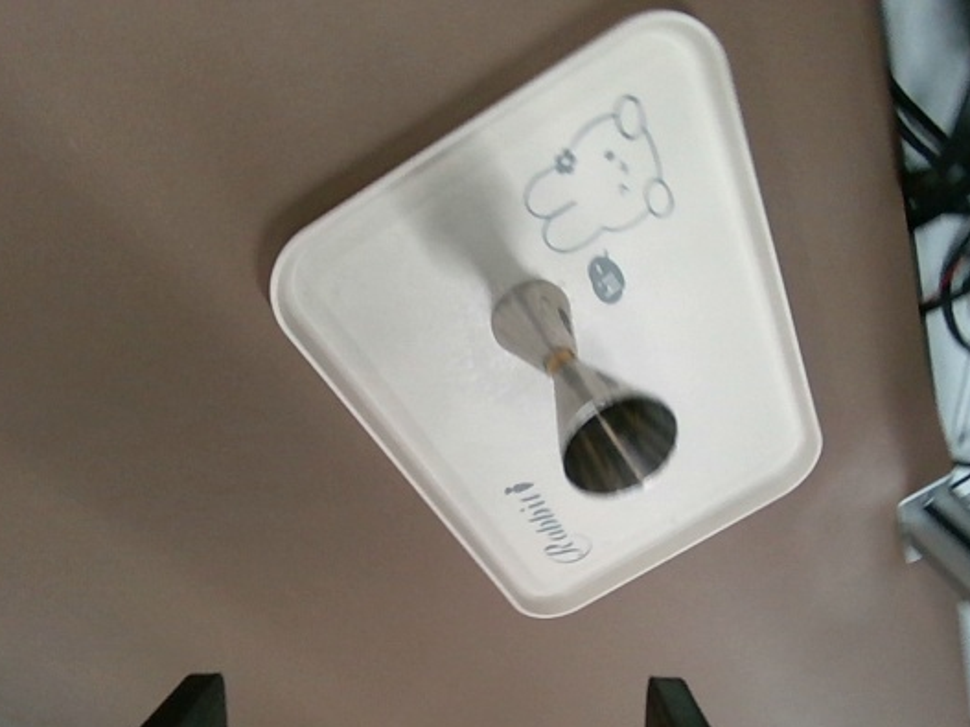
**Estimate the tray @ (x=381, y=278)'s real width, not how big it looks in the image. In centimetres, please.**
approximately 22.5 centimetres

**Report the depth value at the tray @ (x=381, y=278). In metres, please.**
approximately 0.323 metres

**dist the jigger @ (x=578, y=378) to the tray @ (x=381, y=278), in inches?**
approximately 4.1 inches

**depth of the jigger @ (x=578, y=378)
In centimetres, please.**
approximately 28.6 centimetres

